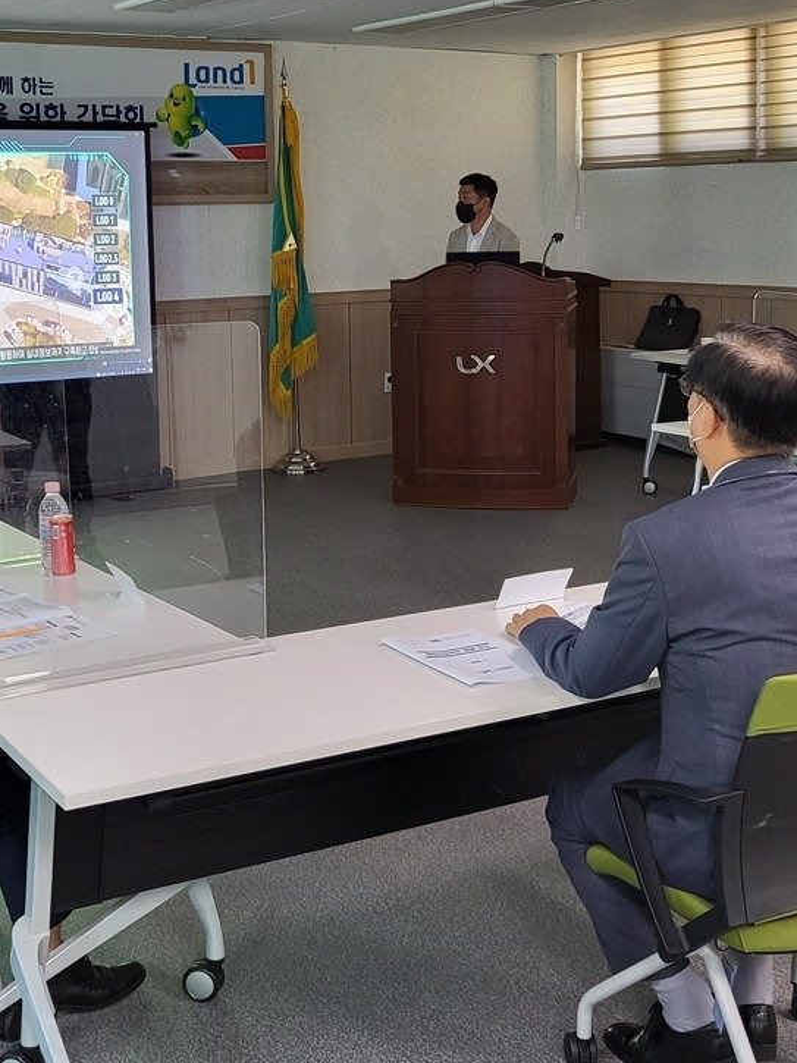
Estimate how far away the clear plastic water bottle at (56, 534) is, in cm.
336.7
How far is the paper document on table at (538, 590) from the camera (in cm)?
312.5
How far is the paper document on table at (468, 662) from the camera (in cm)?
288.5
